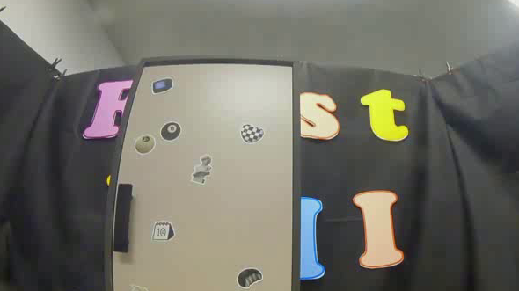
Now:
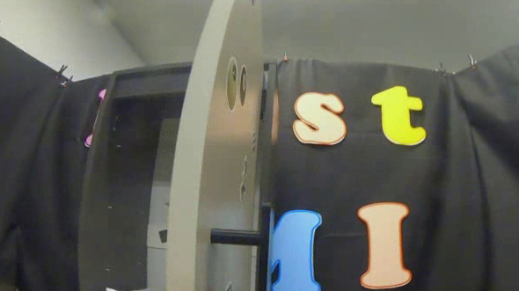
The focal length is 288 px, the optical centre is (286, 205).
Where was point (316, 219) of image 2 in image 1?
[317, 205]
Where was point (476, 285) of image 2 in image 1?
[456, 257]
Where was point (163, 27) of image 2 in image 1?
[162, 32]
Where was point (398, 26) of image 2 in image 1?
[383, 33]
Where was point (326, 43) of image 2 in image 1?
[317, 49]
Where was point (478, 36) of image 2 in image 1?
[458, 41]
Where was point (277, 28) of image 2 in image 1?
[271, 35]
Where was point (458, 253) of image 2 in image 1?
[439, 231]
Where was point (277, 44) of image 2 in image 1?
[271, 49]
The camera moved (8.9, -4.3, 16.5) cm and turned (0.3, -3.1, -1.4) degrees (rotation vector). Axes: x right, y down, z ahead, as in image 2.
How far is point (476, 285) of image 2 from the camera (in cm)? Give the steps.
Match in image 1: (456, 257)
Lens distortion: too large to triangulate
Estimated depth ≈ 74.3 cm
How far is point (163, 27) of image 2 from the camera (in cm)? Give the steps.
Match in image 1: (162, 32)
Lens distortion: too large to triangulate
Estimated depth ≈ 168.6 cm
